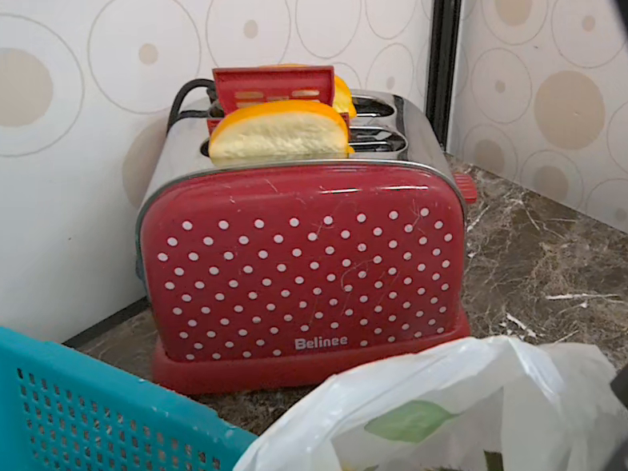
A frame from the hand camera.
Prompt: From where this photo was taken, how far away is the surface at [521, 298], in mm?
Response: I'd say 554 mm.

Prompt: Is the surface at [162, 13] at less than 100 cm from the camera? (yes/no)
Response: Yes

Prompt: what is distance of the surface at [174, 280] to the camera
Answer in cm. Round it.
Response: Approximately 42 cm.

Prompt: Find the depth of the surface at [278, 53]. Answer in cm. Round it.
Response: The camera is 63 cm from the surface at [278, 53].

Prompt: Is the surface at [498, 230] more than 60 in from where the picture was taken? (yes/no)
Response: No

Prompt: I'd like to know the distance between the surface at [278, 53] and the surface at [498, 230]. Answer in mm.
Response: It's about 326 mm.

